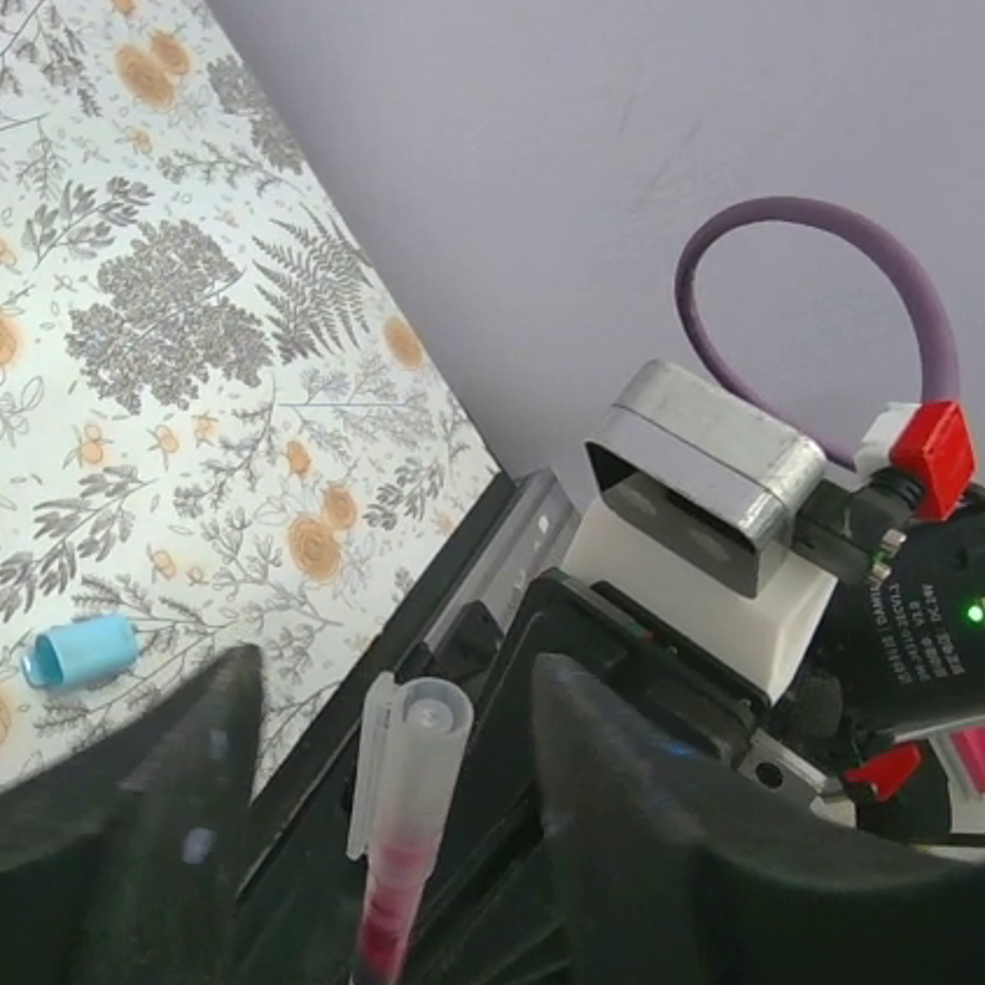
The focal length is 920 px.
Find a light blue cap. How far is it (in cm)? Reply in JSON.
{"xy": [82, 652], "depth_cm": 37.0}
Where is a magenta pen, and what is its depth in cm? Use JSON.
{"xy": [414, 727], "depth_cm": 12.3}
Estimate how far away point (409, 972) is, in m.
0.201
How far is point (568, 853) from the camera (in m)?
0.112
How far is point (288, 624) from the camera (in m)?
0.490
